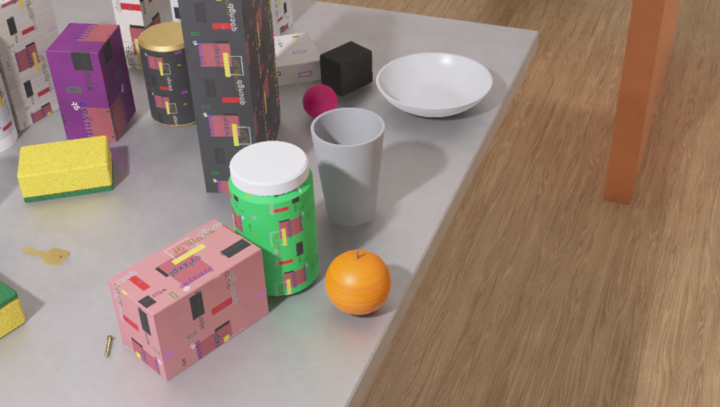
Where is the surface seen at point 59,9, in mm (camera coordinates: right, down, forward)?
(-458, -296, 1483)

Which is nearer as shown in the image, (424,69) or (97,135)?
(97,135)

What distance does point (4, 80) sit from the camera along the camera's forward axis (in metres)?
1.16

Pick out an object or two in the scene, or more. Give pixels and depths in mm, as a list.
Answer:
- sponge (65, 169): 1063 mm
- can (166, 75): 1149 mm

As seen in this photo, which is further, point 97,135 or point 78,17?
point 78,17

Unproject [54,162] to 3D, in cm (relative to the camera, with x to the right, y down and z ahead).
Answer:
(-33.7, -4.6, 107.4)

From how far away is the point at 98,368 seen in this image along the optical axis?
2.846 feet

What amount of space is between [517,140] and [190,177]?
1329 mm

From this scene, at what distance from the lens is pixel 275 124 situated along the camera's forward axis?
3.801 feet

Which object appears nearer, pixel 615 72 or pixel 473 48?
pixel 473 48

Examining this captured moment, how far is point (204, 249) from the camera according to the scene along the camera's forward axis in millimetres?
873

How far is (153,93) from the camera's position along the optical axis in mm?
1174

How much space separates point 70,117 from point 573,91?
1602 mm

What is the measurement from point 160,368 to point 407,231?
30.2cm

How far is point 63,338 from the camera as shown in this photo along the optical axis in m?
0.90

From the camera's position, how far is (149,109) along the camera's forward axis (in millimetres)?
1232

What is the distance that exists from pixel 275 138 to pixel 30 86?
1.021 feet

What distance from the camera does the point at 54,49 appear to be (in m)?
1.11
